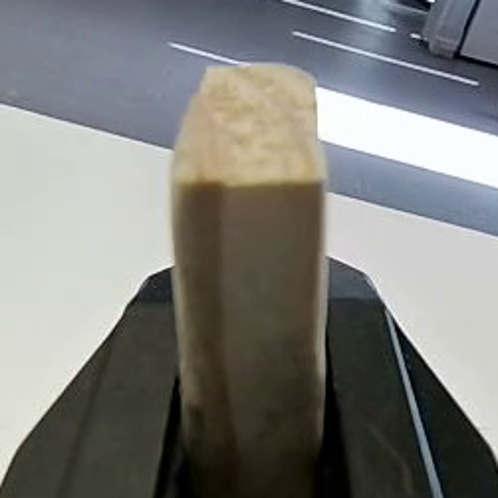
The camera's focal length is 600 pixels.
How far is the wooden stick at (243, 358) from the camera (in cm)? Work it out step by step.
Real span ≈ 1.4 cm
Edges: (179, 358), (324, 358)
Span in the image = 324 − 179 = 145 px
Distance from the camera = focal length × real span ÷ span in the image = 600 × 1.4 ÷ 145 = 5.8 cm
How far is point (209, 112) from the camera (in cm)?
6.2
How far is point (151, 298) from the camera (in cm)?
7.7
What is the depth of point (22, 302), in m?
0.279
